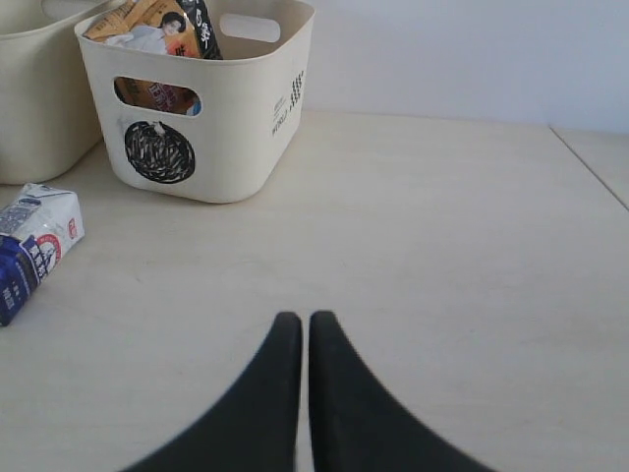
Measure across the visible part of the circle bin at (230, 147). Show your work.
Real size ≈ 21.5 cm
Opposite edges: (95, 101), (302, 101)
Size in pixels = 302 − 95 = 207 px
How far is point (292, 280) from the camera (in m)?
0.39
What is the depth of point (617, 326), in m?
0.37
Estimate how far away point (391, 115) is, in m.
0.67
